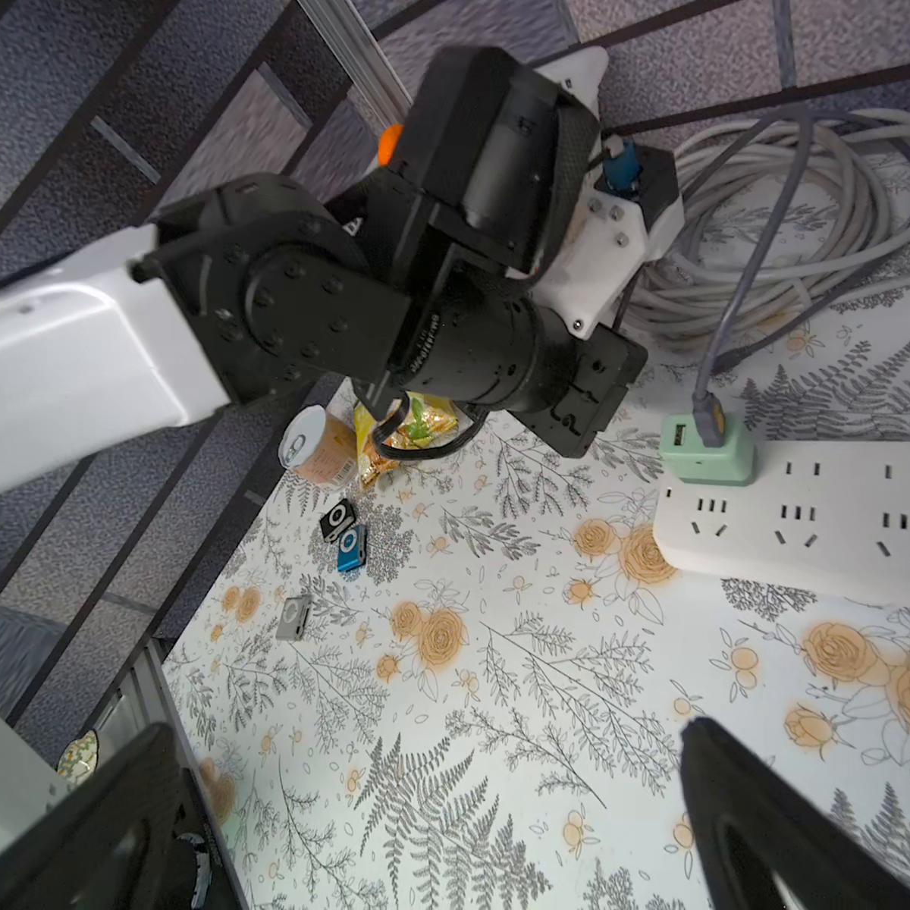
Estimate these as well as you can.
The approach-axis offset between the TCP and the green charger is 19 cm.
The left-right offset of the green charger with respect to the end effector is 16 cm to the right.
